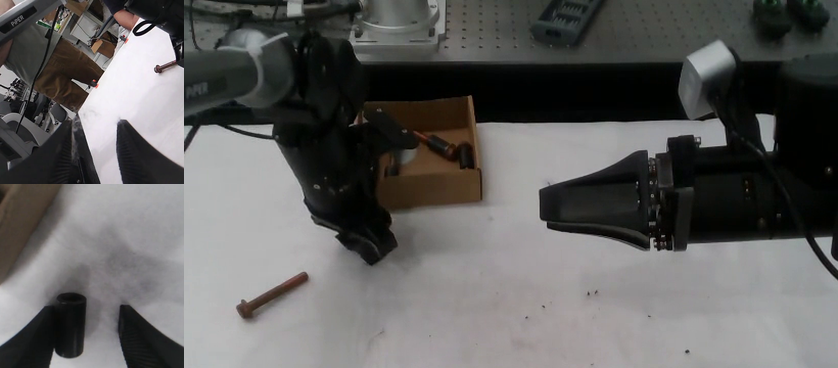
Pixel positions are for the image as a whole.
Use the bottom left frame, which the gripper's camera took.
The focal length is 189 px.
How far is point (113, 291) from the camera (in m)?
0.129
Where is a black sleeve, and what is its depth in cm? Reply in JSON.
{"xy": [70, 326], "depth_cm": 11.0}
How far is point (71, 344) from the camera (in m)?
0.112
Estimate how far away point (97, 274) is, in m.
0.127
